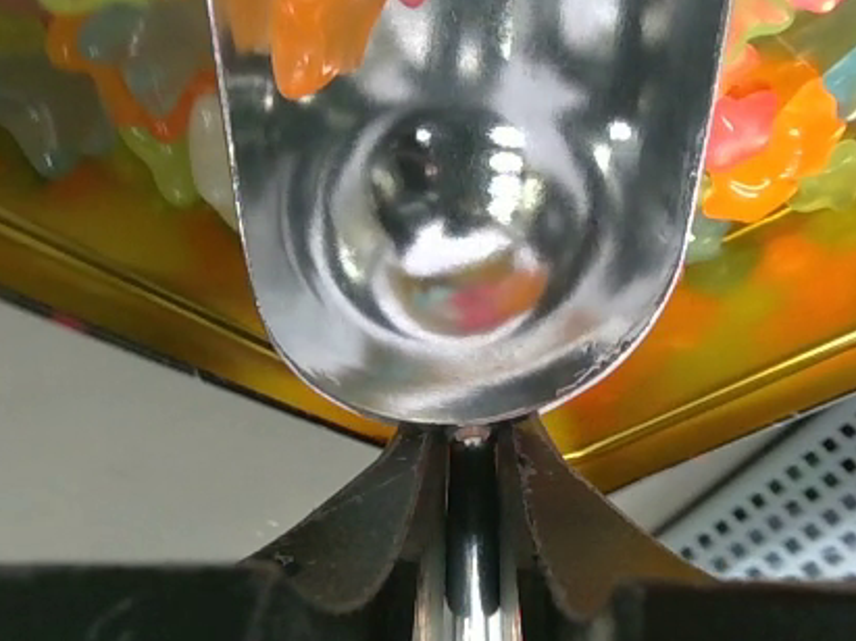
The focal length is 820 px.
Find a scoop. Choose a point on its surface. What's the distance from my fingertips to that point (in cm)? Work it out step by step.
Where the fingertips would meet: pixel (477, 411), depth ~ 14.9 cm
Scoop: pixel (467, 215), depth ~ 10.5 cm
Ahead = object depth - fingertip depth = 10.5 - 14.9 = -4.4 cm
Right of the fingertips ~ 0.0 cm
Down from the fingertips ~ -3.1 cm
Distance = sqrt(ahead**2 + right**2 + down**2) = sqrt((-4.4)**2 + 0.0**2 + (-3.1)**2) = 5.4 cm
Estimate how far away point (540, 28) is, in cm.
10.0
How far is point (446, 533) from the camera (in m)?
0.11
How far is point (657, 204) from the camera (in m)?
0.11
